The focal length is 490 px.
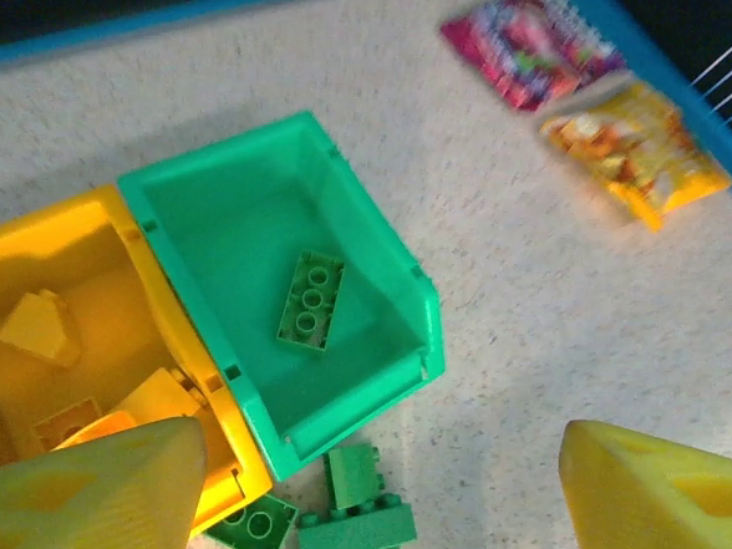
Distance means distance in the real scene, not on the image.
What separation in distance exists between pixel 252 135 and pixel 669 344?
0.354 metres

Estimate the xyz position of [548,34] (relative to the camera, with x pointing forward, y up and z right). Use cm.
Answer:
(44.5, 22.5, 17.1)

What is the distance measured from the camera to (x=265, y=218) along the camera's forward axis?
34.9 centimetres

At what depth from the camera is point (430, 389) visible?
1.088ft

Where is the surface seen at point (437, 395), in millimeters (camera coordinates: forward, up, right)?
(331, -82, 49)

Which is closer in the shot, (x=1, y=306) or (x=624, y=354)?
(x=1, y=306)

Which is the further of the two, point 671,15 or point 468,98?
point 671,15

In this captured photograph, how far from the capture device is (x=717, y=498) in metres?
0.069

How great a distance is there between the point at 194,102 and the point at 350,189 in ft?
0.583

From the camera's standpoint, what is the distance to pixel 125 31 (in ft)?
1.298

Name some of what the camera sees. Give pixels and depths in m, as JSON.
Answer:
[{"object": "yellow bin", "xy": [14, 257], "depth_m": 0.253}, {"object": "pink packet", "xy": [530, 45], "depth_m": 0.435}, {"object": "yellow packet", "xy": [630, 151], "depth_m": 0.406}, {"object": "green bin", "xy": [225, 219], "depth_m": 0.339}]

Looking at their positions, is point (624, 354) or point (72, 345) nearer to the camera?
point (72, 345)

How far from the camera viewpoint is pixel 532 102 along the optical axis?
42.9 centimetres

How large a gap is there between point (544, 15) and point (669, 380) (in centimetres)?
34.6

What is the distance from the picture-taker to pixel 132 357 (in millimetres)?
298

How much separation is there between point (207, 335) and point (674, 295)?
14.79 inches

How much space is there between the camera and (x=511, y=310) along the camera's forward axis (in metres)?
0.366

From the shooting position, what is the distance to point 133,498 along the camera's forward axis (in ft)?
0.229
